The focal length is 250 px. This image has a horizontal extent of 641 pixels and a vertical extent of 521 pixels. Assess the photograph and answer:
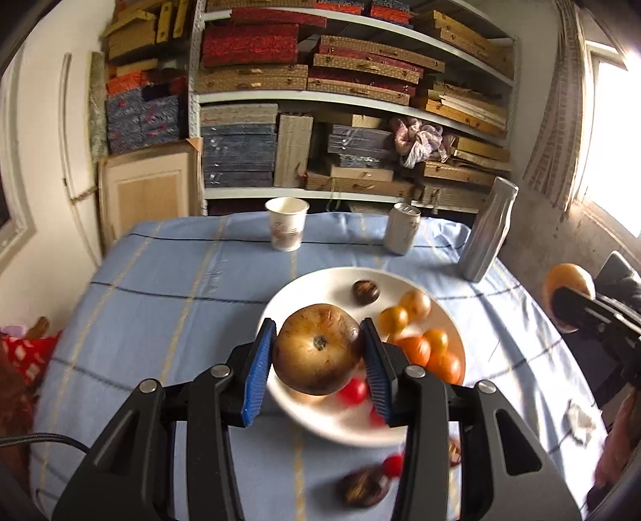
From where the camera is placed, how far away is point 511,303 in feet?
1.234

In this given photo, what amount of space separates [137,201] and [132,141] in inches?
15.13

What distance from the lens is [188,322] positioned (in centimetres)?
29.8

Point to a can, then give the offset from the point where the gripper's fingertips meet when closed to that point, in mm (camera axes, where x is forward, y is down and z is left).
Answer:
(402, 229), offset (317, -102, -162)

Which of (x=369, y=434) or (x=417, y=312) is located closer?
(x=369, y=434)

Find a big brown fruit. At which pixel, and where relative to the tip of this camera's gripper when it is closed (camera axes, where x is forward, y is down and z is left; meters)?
[317, 349], offset (-0.029, 0.001, 0.000)

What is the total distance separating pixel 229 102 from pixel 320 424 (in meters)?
1.306

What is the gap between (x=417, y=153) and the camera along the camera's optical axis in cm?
109.3

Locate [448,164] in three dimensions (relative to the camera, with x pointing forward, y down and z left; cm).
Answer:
(114.9, -55.8, -73.3)

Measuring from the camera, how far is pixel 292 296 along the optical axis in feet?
1.050

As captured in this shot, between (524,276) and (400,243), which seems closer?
(400,243)

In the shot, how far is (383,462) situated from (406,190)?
1382 mm

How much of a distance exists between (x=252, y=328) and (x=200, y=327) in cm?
7.1

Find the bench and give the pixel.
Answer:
(160,289)

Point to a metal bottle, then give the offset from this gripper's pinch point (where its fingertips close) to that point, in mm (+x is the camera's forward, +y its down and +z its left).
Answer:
(487,233), offset (249, -94, -319)

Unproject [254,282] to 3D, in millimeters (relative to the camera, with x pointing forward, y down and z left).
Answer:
(379, 29, 98)

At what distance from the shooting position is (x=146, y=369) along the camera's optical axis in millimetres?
228

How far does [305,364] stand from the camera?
9.8 centimetres

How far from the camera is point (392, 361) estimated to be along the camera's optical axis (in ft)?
0.283

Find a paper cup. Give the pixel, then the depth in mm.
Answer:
(287, 225), 418 mm

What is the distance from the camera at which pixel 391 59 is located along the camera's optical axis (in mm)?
884

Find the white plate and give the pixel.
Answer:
(321, 281)

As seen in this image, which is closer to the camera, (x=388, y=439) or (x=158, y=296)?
(x=388, y=439)
